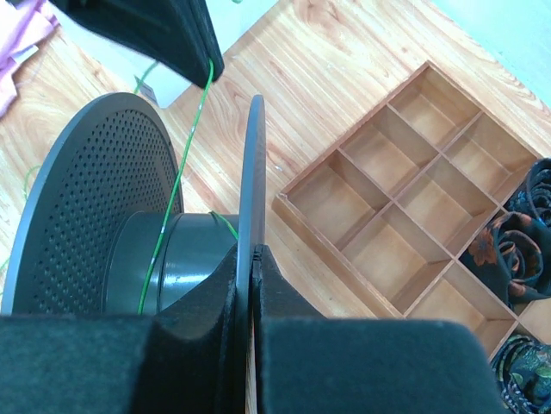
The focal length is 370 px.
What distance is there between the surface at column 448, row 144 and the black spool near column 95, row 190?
Around 38.9cm, point to point.
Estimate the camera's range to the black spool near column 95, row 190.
Roughly 14.2cm.
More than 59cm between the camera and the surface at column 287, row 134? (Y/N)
N
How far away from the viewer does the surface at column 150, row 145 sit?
The camera is 19.3cm from the surface at column 150, row 145.
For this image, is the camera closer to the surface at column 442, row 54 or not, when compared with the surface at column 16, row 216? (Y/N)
N
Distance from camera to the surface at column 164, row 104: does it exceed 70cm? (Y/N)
N
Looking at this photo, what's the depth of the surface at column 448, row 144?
I'd estimate 42.0cm.
